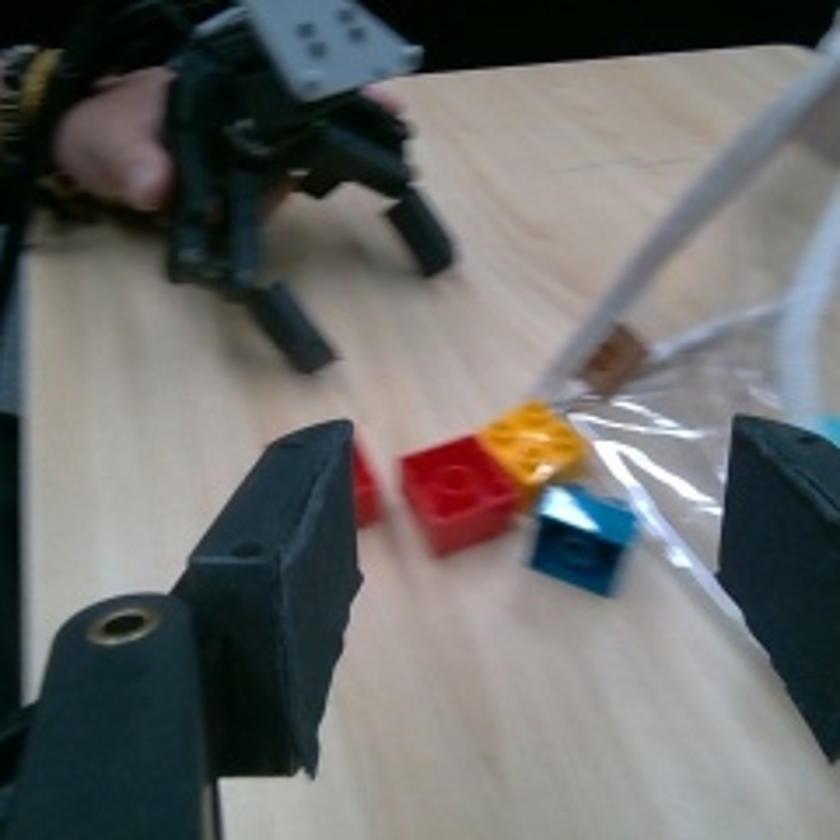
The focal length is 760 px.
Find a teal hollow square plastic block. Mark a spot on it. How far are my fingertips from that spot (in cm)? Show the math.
Where the fingertips would meet: pixel (538, 464), depth: about 11.2 cm
Teal hollow square plastic block: pixel (586, 523), depth: about 24.0 cm
Ahead = object depth - fingertip depth = 24.0 - 11.2 = 12.8 cm
Right of the fingertips: about 2.5 cm
Down from the fingertips: about 2.6 cm
Straight-line distance = sqrt(ahead^2 + right^2 + down^2) = sqrt(12.8^2 + 2.5^2 + 2.6^2) = 13.3 cm
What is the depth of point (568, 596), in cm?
25.7
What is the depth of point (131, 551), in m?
0.255
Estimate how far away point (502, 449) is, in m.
0.274
